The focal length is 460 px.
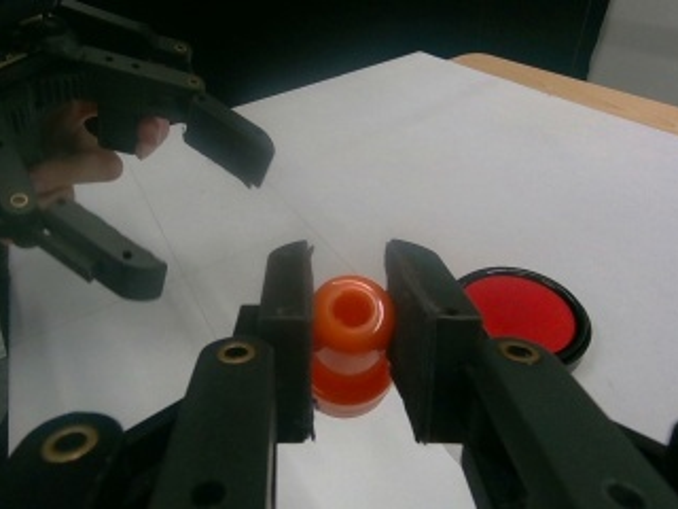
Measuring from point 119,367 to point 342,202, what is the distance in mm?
189

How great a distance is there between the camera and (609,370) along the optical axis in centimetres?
22.2

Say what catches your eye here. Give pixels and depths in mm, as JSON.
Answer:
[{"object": "small orange stamp", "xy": [348, 344], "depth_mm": 91}]

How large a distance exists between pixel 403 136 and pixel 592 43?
56.24 inches

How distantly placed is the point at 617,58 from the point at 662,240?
152.5 centimetres

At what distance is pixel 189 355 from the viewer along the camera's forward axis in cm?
24.4

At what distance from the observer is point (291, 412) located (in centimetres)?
7.5

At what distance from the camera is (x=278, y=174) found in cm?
38.4

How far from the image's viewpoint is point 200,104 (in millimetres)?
181

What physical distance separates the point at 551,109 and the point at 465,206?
184 mm

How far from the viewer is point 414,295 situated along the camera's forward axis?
3.22 inches

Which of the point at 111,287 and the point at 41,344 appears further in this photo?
the point at 41,344

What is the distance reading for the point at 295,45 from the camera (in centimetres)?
68.2

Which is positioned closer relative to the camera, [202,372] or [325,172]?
[202,372]

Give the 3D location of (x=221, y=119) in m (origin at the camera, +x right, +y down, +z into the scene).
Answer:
(-0.047, -0.054, 0.182)

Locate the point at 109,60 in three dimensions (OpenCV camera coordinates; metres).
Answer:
(-0.090, -0.076, 0.174)

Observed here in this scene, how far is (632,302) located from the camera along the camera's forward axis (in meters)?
0.253

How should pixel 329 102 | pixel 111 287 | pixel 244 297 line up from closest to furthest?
pixel 111 287 < pixel 244 297 < pixel 329 102
